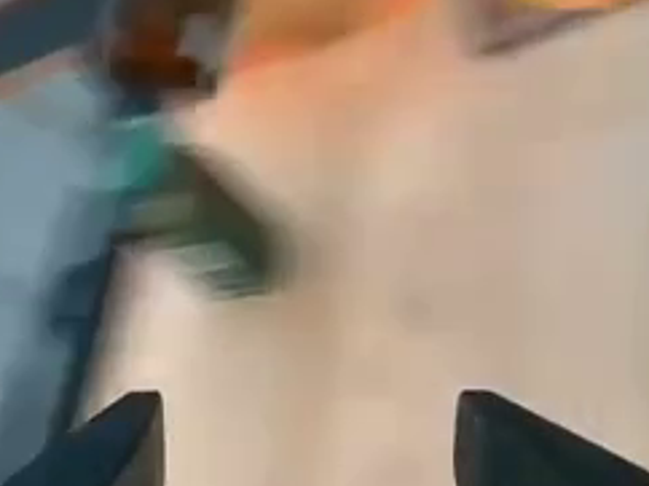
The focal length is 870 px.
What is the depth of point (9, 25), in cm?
299.9
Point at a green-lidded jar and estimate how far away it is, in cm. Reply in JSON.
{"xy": [191, 216], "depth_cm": 41.8}
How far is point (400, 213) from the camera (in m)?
0.44
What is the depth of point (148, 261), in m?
0.54
